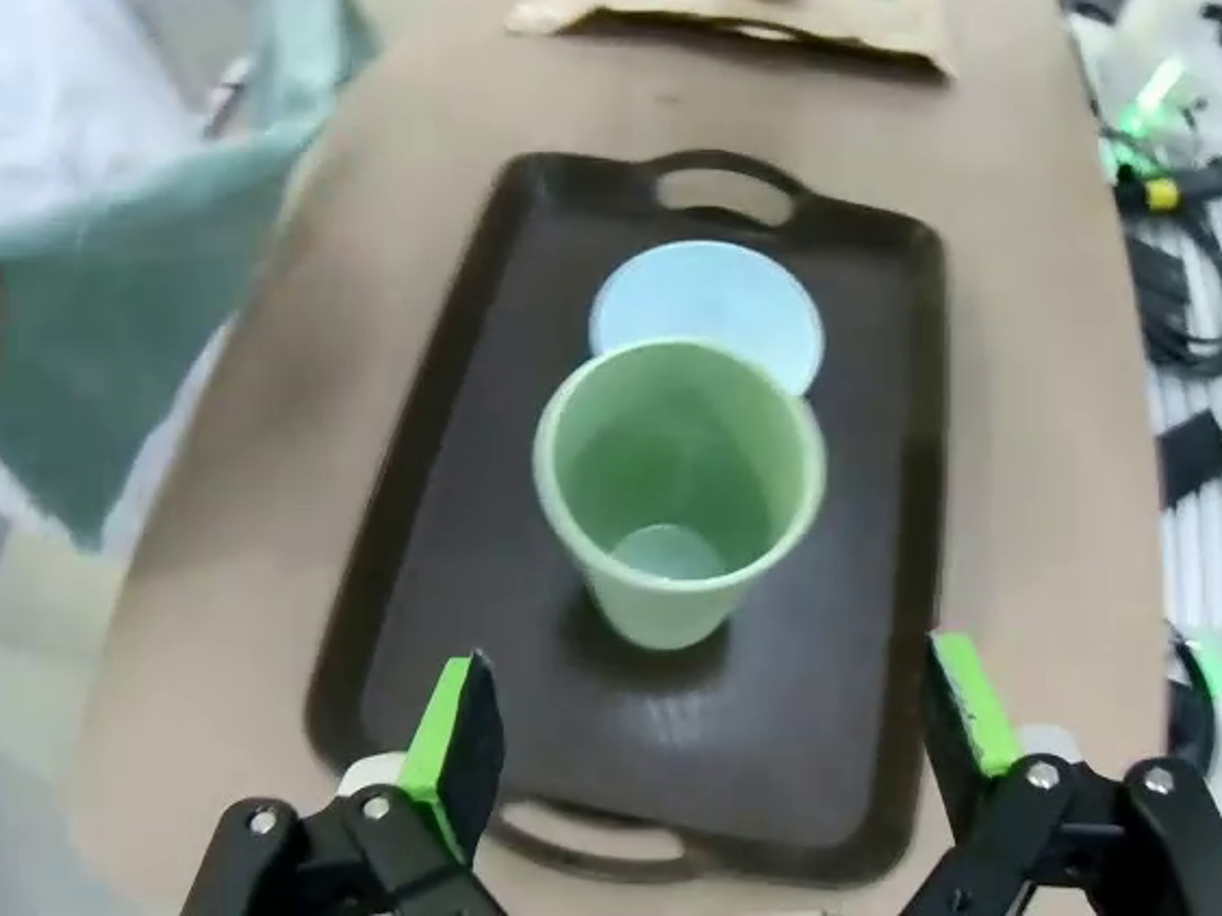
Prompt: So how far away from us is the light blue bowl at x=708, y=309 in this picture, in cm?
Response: ~39.9 cm.

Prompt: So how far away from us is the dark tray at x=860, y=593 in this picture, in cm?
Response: ~38.9 cm.

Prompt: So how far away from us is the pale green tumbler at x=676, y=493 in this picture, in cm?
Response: ~36.4 cm.

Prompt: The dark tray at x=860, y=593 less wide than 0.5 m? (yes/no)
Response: Yes.

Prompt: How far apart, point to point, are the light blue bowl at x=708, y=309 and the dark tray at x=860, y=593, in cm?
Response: ~16.5 cm.

